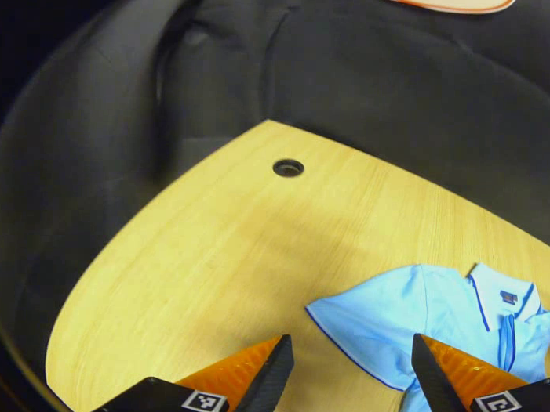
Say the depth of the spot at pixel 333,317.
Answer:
24.7 cm.
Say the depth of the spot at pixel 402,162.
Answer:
43.4 cm.
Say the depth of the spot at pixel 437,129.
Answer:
34.8 cm.
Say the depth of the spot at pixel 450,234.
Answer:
33.8 cm.
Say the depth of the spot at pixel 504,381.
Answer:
4.4 cm.
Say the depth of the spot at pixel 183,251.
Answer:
31.5 cm.
